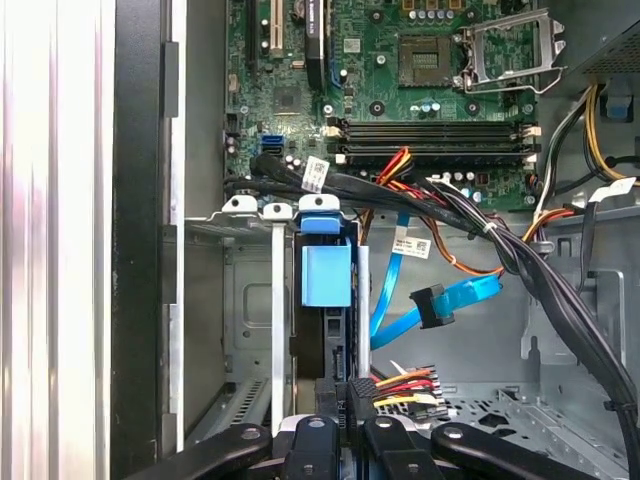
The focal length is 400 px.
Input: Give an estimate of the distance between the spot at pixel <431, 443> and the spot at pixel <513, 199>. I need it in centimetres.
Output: 25.2
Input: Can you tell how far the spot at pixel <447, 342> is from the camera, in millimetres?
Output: 324
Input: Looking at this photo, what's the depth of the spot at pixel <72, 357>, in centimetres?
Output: 33.3
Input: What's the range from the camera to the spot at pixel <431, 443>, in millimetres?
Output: 109
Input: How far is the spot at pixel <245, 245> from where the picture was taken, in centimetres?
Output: 32.5
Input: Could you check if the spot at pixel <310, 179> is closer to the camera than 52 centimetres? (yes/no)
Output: yes
